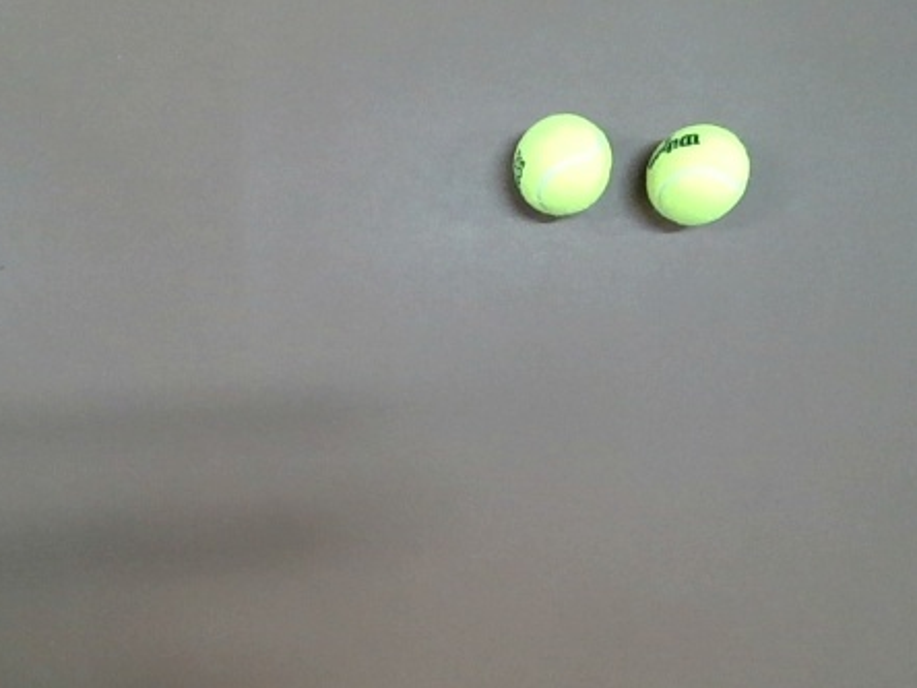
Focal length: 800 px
[request] I'm about to grab the tennis ball near (562, 151). How wide is it, in centimeters?
[reply] around 6.6 centimetres
[request] How far does the camera sit from the tennis ball near (562, 151), in centimeters?
[reply] around 53.2 centimetres
